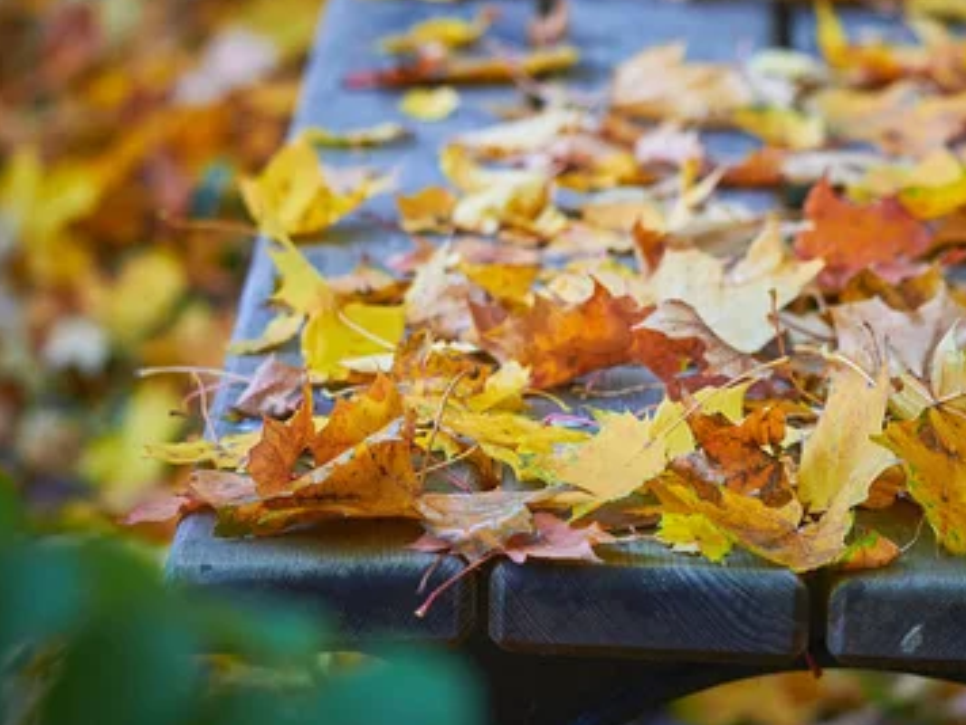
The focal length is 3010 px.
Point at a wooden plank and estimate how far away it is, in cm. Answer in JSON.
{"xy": [652, 606], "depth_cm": 100.8}
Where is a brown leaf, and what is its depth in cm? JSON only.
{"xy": [563, 335], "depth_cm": 112.4}
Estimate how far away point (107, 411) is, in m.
1.818
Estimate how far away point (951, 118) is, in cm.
140.1
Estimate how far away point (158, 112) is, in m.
1.994
